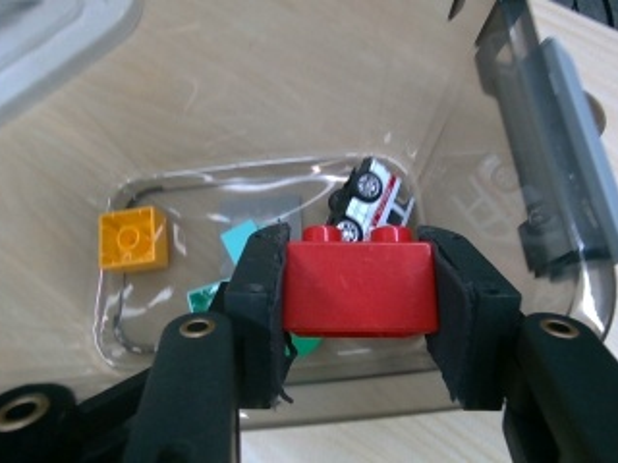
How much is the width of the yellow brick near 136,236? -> 3.7 centimeters.
